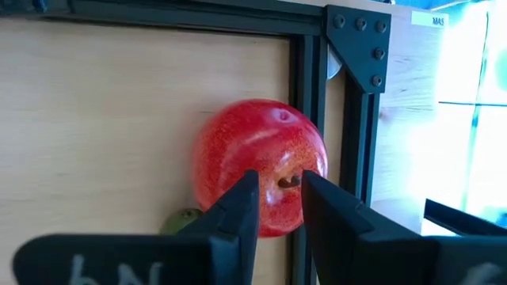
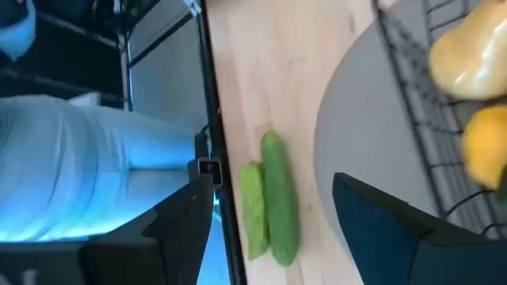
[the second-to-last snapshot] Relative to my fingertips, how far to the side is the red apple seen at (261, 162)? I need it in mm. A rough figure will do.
Around 6 mm to the left.

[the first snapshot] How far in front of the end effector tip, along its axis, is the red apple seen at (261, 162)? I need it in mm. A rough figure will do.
About 19 mm, forward only.

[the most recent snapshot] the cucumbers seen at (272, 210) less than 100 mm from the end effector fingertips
No.

